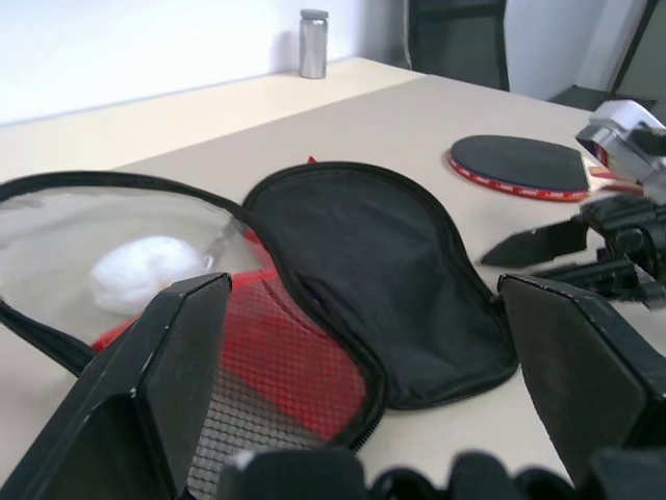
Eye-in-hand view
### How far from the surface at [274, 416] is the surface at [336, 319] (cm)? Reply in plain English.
Straight line: 7.5 cm.

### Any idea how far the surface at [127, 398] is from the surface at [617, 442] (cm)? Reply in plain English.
Looks like 7.2 cm.

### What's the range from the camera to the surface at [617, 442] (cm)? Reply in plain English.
Roughly 6.3 cm from the viewpoint.

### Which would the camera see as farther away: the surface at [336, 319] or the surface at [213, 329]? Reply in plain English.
The surface at [336, 319] is more distant.

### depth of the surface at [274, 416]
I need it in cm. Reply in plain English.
Close to 20.7 cm.

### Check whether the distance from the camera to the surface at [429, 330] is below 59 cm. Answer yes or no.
Yes.

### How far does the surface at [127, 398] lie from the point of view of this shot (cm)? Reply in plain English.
5.7 cm.

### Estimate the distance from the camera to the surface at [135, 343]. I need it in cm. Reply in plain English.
6.5 cm.

